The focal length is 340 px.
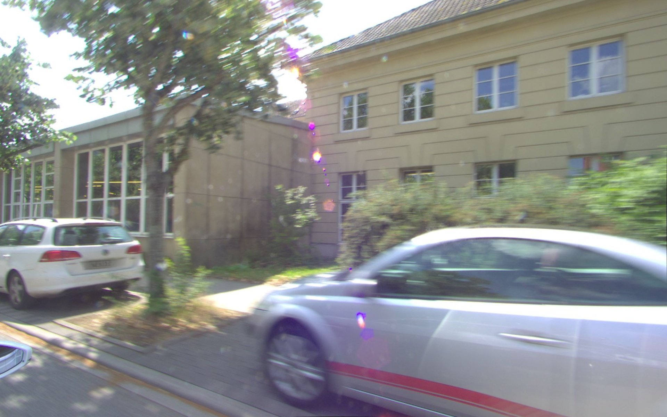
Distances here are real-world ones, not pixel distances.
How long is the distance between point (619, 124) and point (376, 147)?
23.6 feet

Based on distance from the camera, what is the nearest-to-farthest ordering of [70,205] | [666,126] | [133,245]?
[133,245], [666,126], [70,205]

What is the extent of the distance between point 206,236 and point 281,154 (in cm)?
437

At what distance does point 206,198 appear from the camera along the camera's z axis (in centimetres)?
983

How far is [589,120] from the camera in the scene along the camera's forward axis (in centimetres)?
968

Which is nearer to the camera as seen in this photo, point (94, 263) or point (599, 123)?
point (94, 263)

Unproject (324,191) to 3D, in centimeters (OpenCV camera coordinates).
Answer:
(-39, -92, 1416)

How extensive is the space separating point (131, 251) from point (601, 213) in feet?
27.5

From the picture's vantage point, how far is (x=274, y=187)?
1243 cm

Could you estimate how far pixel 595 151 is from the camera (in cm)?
956

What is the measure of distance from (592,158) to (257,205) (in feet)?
33.7

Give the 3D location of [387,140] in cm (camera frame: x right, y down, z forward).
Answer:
(200, -269, 1279)

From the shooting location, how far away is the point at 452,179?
37.8 feet

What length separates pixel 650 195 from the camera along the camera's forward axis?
595 centimetres

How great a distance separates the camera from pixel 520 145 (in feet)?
34.6

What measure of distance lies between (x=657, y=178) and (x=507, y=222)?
2.15 m

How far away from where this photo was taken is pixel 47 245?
548 centimetres

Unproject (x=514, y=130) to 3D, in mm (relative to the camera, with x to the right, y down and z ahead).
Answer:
(5635, -2524, 10637)

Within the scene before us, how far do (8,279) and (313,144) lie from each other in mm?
10607

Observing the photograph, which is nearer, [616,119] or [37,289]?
[37,289]

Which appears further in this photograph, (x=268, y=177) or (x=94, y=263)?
(x=268, y=177)

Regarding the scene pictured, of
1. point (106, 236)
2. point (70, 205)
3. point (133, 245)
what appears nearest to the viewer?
point (133, 245)

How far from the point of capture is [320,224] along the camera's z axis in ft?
46.7
